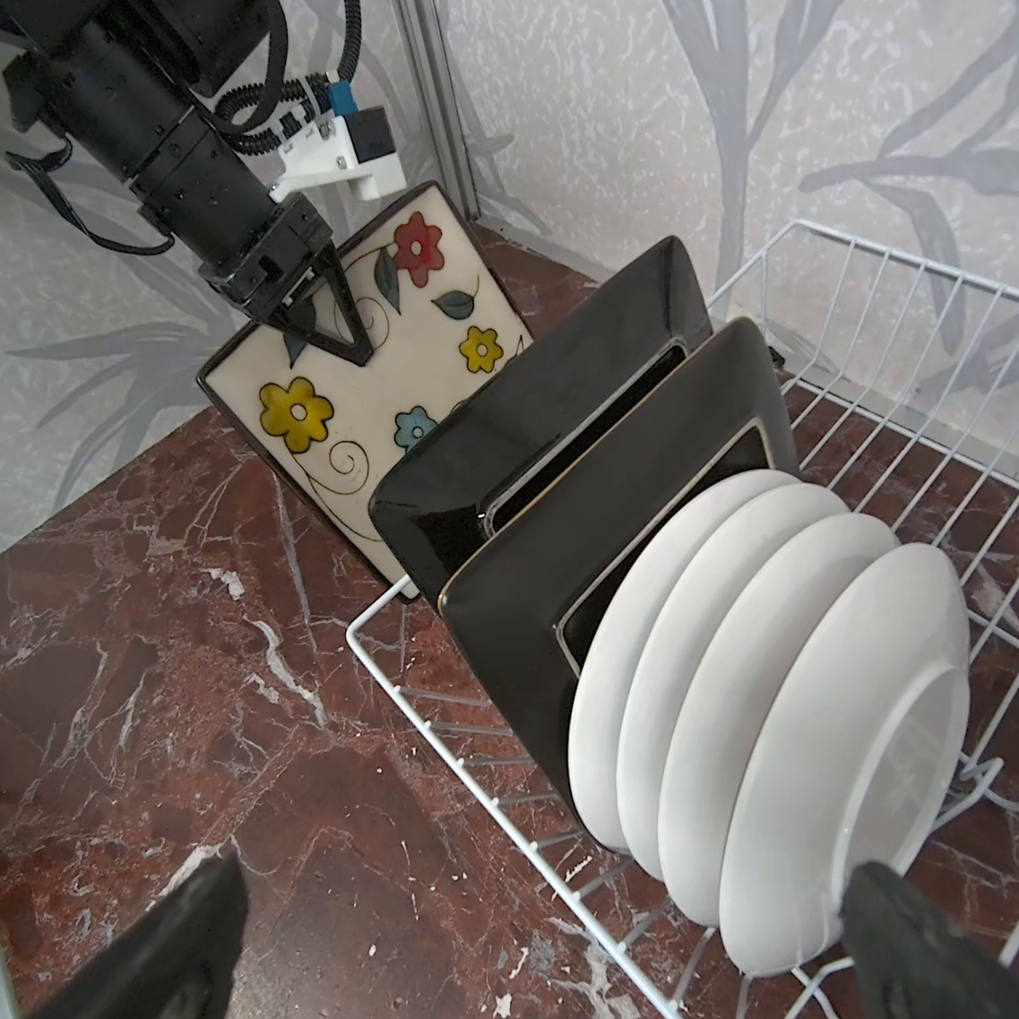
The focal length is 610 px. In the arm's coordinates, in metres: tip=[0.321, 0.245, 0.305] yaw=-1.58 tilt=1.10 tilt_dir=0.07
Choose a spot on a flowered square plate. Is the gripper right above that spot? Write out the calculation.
Flowered square plate: at (327, 416)
Spot straight below the gripper: (615, 974)
Gap right in the picture ≈ -0.172 m
Gap up in the picture ≈ 0.309 m
Picture right, in the arm's axes = (cos(yaw), sin(yaw)) = (cos(-1.58), sin(-1.58)) = (-0.009, -1.000)
Picture up, in the arm's axes = (-sin(yaw), cos(yaw)) = (1.000, -0.009)
Move = gap right · picture right + gap up · picture up = -0.172 · (-0.009, -1.000) + 0.309 · (1.000, -0.009) = (0.311, 0.169) m
Goal = tip + move = (0.321, 0.245) + (0.311, 0.169) = (0.632, 0.414) m
Length of the move = √(0.311² + 0.169²) = 0.354 m
Lined up (within 0.02 m)? 0.354 ≥ 0.02, so no
